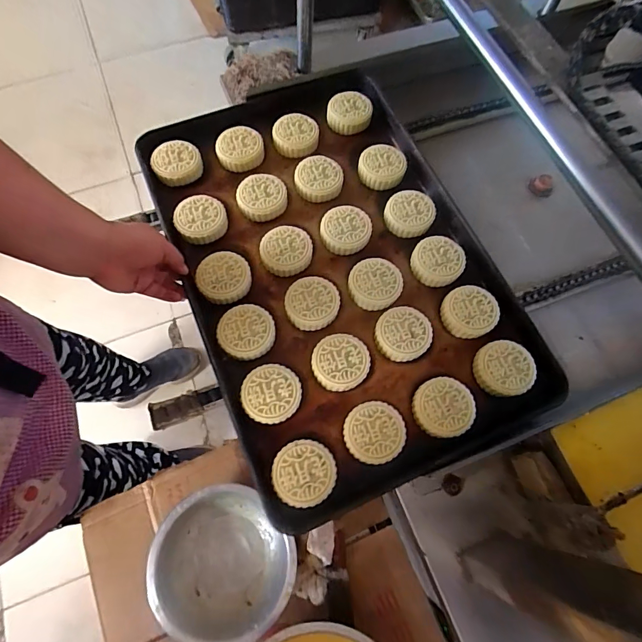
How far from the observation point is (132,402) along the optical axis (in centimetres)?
114.7

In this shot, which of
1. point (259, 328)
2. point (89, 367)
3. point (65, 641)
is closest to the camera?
point (259, 328)

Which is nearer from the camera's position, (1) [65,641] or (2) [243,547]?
(2) [243,547]

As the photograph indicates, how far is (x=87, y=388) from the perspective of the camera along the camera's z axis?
2.823 ft

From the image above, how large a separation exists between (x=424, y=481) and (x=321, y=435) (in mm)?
140

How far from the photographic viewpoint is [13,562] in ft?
3.37

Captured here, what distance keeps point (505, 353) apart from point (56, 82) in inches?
78.51

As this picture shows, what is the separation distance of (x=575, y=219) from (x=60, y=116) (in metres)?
1.83

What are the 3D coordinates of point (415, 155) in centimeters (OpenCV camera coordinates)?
(14.9, -26.1, 61.9)

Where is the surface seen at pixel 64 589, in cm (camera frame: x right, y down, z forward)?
(-66.6, 69.8, 101.9)

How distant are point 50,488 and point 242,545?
27.1cm

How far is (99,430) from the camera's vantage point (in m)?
1.11

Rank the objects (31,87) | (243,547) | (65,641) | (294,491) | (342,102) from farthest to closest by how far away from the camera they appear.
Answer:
1. (31,87)
2. (65,641)
3. (342,102)
4. (243,547)
5. (294,491)

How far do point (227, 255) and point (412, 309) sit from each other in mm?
258

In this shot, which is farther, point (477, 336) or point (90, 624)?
point (90, 624)

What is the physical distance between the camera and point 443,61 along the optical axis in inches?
27.42

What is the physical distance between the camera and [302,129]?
2.022ft

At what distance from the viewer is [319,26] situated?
1.58m

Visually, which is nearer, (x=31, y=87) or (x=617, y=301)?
(x=617, y=301)

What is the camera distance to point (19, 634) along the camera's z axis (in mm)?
975

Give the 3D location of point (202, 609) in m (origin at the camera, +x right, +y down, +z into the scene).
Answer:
(-0.158, 0.383, 0.520)

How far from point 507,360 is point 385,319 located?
0.16 meters

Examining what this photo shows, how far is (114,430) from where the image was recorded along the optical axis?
1117 millimetres
